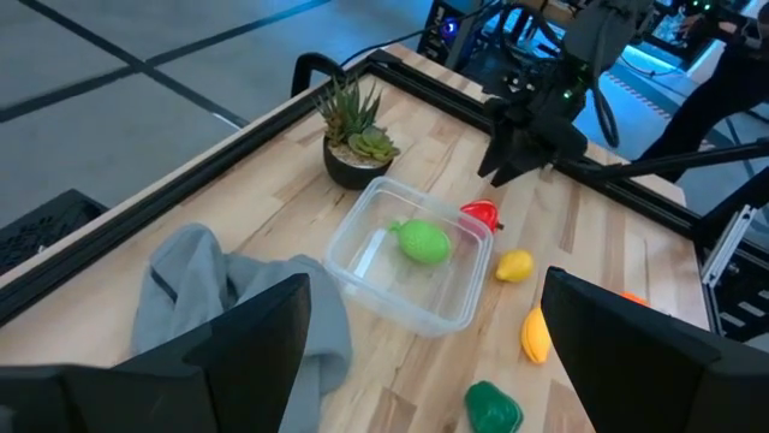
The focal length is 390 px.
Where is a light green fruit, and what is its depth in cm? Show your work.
Location: (423, 239)
Endpoints: (413, 259), (426, 221)
Apparent size = √((426 − 413)² + (259 − 221)²) = 40 px
True size ≈ 5.2 cm
Distance from the camera = focal length × true size / apparent size = 390 × 5.2 / 40 = 50.7 cm
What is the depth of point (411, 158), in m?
0.67
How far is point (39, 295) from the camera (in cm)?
35.6
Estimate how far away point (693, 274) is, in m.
0.68
